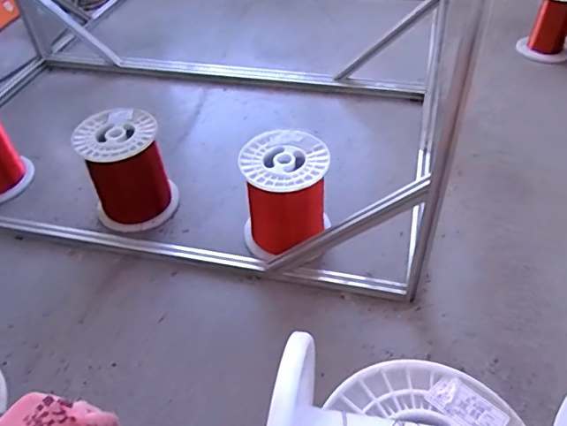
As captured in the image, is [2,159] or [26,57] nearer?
[2,159]

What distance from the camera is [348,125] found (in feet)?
5.172

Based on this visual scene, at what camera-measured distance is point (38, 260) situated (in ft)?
3.893

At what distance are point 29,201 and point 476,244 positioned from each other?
1.168m

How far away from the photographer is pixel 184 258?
3.889 feet

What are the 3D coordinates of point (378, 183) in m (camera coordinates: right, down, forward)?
(0.257, -0.080, 1.351)

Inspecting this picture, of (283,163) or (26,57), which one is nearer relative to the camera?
(283,163)

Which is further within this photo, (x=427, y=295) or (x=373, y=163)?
(x=373, y=163)

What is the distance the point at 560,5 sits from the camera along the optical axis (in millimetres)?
1679

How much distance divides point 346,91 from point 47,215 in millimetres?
1000

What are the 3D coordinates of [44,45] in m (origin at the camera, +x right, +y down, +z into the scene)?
(-0.910, -0.637, 1.901)

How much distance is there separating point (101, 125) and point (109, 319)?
456 mm

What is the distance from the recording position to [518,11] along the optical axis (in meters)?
2.182

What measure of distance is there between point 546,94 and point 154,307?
4.580ft

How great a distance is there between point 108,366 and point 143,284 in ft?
0.681

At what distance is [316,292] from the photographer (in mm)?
1110

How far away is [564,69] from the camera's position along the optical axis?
1.694 metres

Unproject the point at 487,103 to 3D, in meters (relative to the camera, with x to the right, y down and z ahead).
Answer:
(0.672, -0.360, 1.648)

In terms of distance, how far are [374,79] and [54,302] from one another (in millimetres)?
1148

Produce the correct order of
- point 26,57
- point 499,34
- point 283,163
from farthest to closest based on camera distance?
point 499,34
point 26,57
point 283,163

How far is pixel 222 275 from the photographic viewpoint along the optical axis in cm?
115.1

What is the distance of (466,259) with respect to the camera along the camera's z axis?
1163 millimetres

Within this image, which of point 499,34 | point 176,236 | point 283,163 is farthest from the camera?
point 499,34
